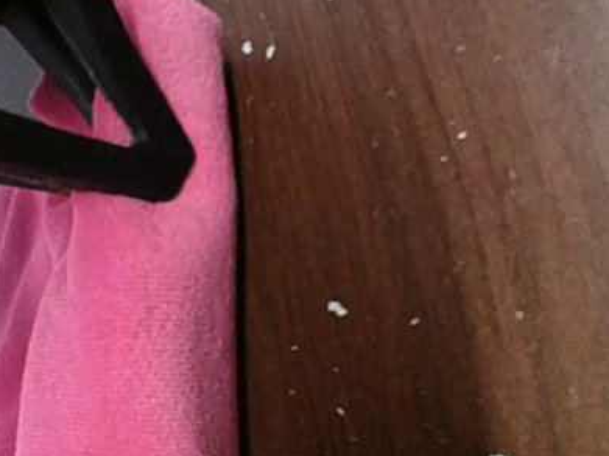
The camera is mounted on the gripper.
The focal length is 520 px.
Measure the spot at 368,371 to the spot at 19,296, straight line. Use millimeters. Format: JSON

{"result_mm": 133}

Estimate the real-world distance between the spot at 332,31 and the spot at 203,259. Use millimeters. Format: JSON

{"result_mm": 70}

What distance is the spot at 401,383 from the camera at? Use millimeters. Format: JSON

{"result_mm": 108}

